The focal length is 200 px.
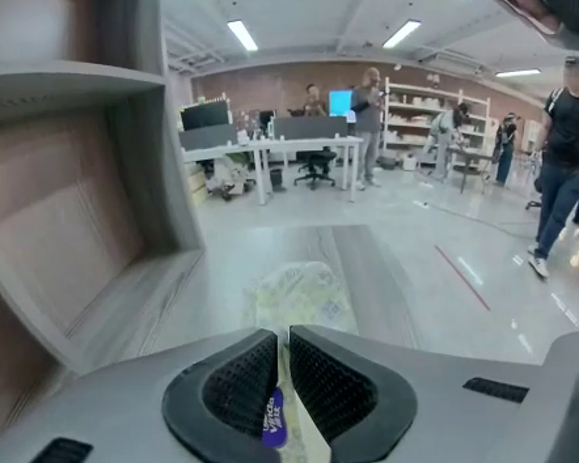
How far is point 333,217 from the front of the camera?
2163 mm

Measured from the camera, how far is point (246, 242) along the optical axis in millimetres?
347

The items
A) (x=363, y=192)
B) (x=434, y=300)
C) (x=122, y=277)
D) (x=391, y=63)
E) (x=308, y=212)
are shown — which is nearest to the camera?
(x=122, y=277)

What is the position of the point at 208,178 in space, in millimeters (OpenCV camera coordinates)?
(-1318, -873, 3028)

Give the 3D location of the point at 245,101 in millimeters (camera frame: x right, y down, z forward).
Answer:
(-1033, -3133, 4151)

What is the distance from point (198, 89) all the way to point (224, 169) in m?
3.281

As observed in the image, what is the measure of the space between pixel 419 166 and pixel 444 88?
2102 millimetres

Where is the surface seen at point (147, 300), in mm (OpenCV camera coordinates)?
(-191, 94, 223)

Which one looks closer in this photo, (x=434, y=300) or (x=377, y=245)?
(x=377, y=245)

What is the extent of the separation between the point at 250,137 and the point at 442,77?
4.897 m

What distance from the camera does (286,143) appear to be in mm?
2126

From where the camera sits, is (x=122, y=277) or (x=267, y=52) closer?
(x=122, y=277)

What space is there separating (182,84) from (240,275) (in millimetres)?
5699

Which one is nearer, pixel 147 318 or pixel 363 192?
pixel 147 318

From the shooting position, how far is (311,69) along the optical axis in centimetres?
374.2

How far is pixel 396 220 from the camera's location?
1.999m

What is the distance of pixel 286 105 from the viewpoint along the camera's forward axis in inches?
163.46

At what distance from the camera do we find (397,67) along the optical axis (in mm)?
3413

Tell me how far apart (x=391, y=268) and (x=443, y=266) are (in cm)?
148.0

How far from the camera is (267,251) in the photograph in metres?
0.321

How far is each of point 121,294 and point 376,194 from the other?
9.862ft

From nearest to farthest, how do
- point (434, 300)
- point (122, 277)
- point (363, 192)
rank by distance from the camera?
point (122, 277) → point (434, 300) → point (363, 192)

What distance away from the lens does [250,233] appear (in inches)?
14.87
